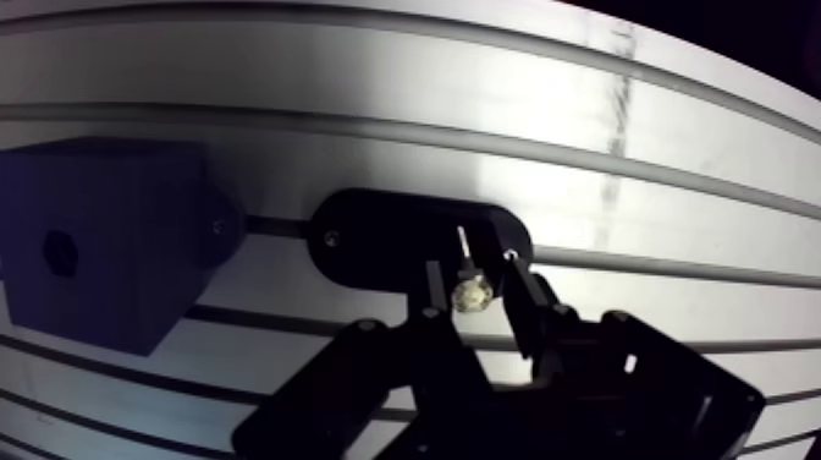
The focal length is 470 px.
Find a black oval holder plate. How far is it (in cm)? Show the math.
Location: (380, 231)
Endpoints: (308, 233), (532, 258)
Size in the image = √((532 − 308)² + (258 − 233)²) = 225 px
Real size ≈ 10.4 cm
Distance = focal length × real size ÷ size in the image = 470 × 10.4 ÷ 225 = 21.7 cm
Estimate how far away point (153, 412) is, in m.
0.24
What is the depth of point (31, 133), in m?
0.20
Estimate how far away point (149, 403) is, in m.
0.24
